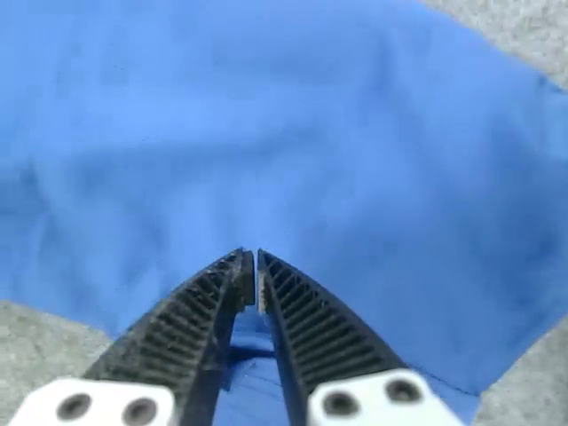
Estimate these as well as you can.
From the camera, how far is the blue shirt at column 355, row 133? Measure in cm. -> 14.7 cm
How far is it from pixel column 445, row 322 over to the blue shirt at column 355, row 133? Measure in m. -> 0.083 m
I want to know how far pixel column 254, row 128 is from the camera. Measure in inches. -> 5.8 in
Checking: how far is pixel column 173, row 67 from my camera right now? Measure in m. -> 0.145 m
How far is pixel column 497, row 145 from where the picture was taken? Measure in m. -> 0.146 m
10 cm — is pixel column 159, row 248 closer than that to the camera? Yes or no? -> no
